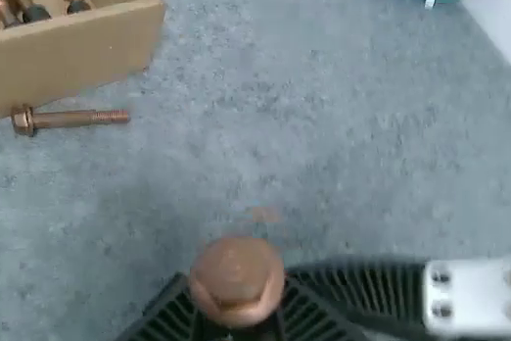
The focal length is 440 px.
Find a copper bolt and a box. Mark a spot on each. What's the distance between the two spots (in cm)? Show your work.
Copper bolt: pixel (236, 281), depth ≈ 10.6 cm
Box: pixel (52, 54), depth ≈ 26.6 cm
Offset in the image plane ≈ 16.3 cm
Depth offset = 26.6 − 10.6 = 16.0 cm
Straight-line distance = √(offset in the image plane² + depth offset²) = √(16.3² + 16.0²) = 22.8 cm
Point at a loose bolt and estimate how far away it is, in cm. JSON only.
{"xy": [67, 120], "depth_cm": 29.3}
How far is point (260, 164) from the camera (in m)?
0.35
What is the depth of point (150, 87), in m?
0.34
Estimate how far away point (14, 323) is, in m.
0.24
